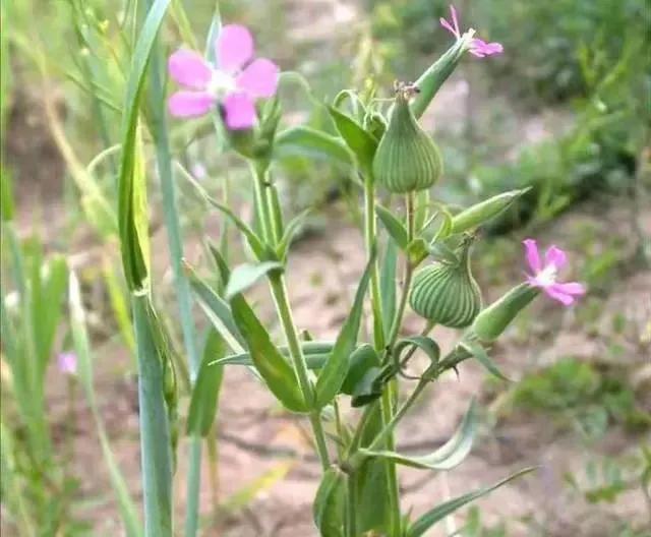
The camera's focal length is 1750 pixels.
[request] Longest side of the seed pod at [406, 151] — how long in cm? Answer in JSON.
[reply] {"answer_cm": 2.4}
[request] What length does the plant stem at [289, 318] have in cm? Answer in JSON.
[reply] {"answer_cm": 7.1}
[request] Does the pink flower at [223, 79] fit in 5 cm of space side to side? Answer in JSON.
[reply] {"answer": true}
[request] How wide does the hand have to open to take the seed pod at [406, 151] in cm? Answer in JSON.
[reply] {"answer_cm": 1.4}
[request] Any idea how wide the plant stem at [289, 318] is in cm? Answer in JSON.
[reply] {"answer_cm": 0.3}
